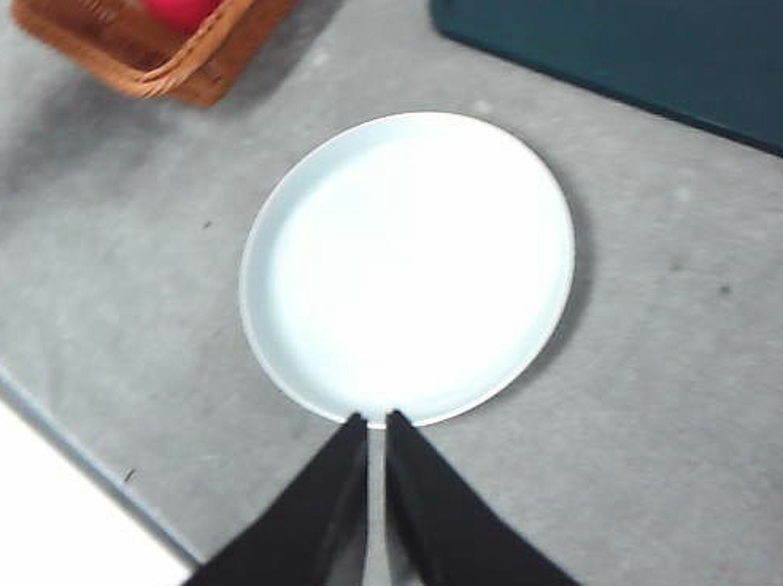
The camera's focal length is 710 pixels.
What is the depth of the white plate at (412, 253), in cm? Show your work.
Real size ≈ 18.5 cm
Edges: (242, 269), (572, 269)
Apparent size = 572 - 242 = 330 px
Distance = focal length · real size / apparent size = 710 · 18.5 / 330 = 39.8 cm
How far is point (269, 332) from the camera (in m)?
0.40
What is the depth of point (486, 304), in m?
0.38
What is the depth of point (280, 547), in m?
0.08
